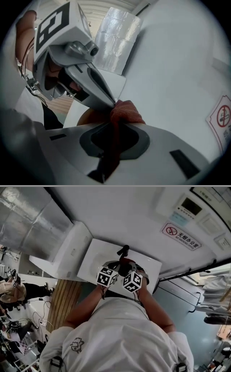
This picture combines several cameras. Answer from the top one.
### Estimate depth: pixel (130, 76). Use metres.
0.498 metres

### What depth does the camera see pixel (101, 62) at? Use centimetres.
48.0 centimetres

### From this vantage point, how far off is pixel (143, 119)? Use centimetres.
28.0 centimetres

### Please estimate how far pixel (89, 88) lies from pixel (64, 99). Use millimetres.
1651 millimetres

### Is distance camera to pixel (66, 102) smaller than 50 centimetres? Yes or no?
no

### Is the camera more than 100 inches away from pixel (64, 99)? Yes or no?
no

